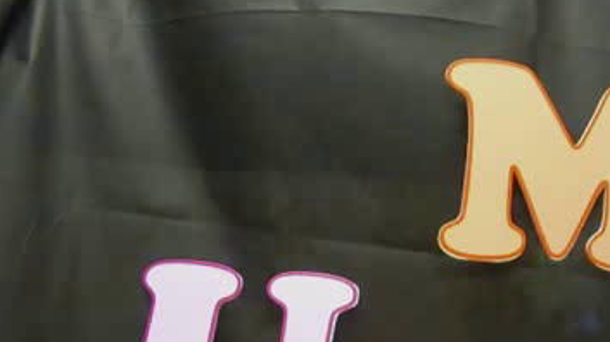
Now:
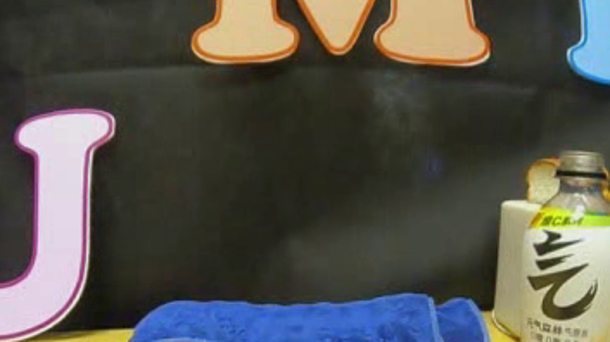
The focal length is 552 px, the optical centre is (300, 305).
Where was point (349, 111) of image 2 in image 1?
[557, 309]
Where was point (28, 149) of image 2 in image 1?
[278, 301]
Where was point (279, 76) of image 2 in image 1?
[504, 273]
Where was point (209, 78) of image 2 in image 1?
[445, 267]
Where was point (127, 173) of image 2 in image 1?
[362, 339]
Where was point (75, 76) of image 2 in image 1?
[328, 243]
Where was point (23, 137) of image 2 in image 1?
[274, 289]
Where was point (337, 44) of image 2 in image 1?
[556, 250]
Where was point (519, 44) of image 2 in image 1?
out of view
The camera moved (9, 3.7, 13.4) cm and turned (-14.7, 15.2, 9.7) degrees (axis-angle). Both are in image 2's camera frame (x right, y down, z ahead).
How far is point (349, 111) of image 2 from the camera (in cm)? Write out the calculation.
In image 1: (557, 309)
Lens distortion: too large to triangulate
Estimated depth ≈ 66.9 cm
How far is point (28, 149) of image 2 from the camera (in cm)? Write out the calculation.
In image 1: (278, 301)
Lens distortion: too large to triangulate
Estimated depth ≈ 64.0 cm
